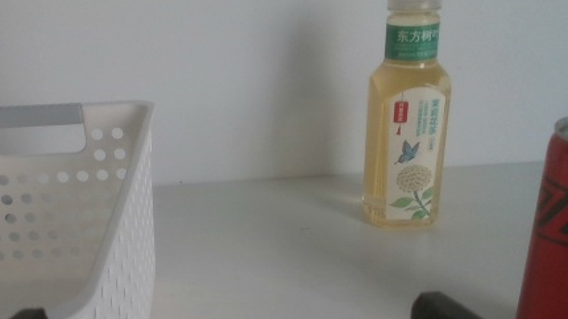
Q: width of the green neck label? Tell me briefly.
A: Around 1 inch across.
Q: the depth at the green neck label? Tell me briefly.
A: 18 inches or so.
